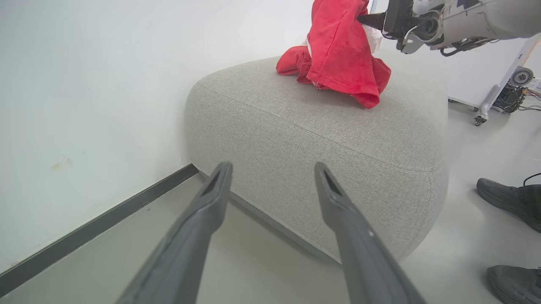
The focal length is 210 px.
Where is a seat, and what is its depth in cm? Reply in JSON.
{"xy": [338, 139], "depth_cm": 33.1}
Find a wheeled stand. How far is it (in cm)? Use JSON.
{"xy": [486, 106], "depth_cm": 124.9}
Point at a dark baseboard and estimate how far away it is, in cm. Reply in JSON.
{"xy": [106, 224], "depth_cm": 51.1}
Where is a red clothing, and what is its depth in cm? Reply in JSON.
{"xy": [342, 55], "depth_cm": 32.6}
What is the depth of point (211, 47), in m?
0.538
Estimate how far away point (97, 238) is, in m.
0.493
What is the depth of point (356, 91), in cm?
34.1
